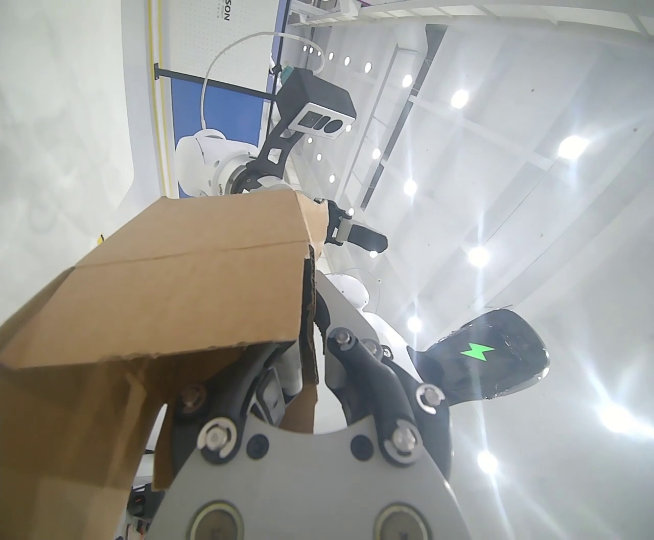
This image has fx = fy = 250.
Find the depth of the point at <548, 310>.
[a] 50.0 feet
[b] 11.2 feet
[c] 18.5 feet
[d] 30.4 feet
b

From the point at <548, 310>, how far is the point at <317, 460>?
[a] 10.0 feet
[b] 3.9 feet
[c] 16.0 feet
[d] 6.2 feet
c

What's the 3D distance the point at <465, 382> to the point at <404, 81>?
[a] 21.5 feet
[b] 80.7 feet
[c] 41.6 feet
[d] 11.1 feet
a

